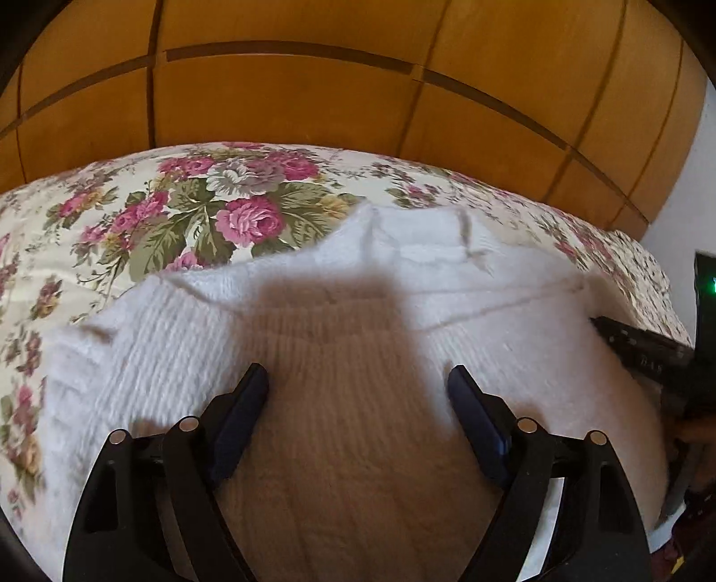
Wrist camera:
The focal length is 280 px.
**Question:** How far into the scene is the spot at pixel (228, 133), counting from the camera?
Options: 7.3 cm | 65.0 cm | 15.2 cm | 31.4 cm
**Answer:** 31.4 cm

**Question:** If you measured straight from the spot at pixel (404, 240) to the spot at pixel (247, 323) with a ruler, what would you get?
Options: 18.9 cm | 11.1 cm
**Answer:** 11.1 cm

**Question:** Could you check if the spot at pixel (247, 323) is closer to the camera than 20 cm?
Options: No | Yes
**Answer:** Yes

